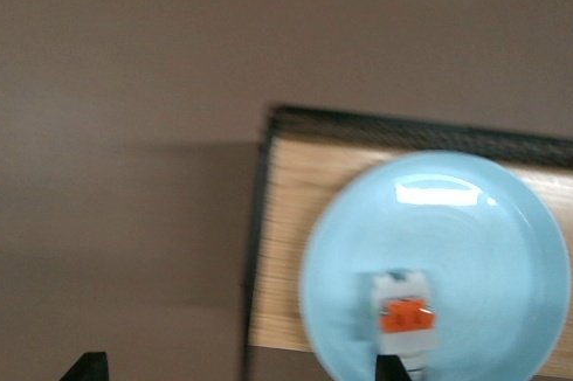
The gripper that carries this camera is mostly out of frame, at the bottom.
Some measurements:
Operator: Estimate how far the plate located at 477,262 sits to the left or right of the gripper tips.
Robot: 16.0 cm to the right
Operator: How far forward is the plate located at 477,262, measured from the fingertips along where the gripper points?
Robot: approx. 16.4 cm
